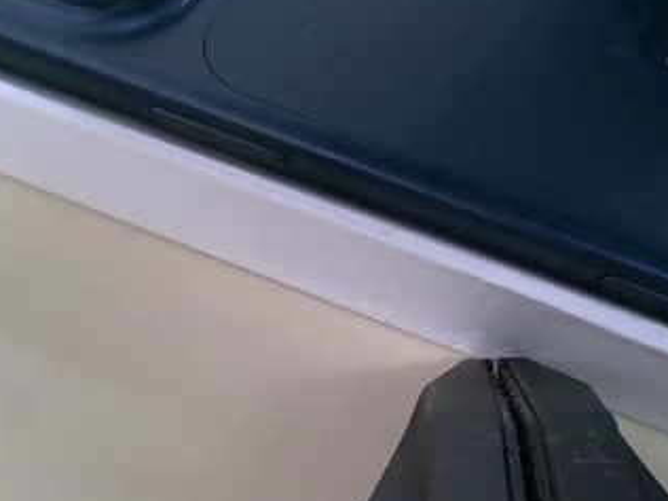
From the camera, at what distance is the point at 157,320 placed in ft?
0.35

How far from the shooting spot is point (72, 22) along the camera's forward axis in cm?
10.1

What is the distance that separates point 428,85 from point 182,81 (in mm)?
27

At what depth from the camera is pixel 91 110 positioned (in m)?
0.10

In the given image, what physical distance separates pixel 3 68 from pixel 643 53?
77mm

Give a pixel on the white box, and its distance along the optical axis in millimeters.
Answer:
(377, 271), 94 millimeters

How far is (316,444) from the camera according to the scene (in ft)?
0.33

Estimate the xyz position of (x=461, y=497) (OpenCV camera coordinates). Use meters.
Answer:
(0.010, 0.020, 0.064)

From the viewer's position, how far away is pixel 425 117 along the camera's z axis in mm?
94

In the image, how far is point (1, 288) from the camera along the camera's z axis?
110 mm

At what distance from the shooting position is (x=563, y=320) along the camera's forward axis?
0.286 feet

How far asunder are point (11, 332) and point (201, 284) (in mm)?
24

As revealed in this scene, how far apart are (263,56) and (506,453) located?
5.4cm

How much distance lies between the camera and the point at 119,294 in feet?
0.36

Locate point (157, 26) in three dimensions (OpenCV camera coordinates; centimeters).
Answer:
(-2.0, -2.6, 10.1)
